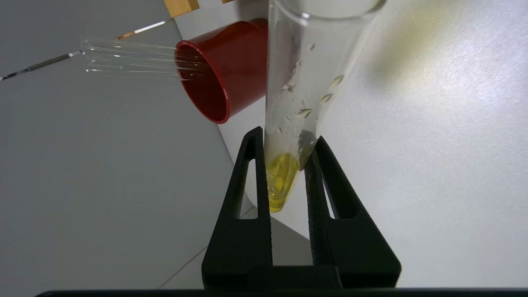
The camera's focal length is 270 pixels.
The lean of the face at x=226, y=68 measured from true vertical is 7°.
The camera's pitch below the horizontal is 28°.
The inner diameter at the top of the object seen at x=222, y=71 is 7.3 centimetres.
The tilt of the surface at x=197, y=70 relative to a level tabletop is 69°.
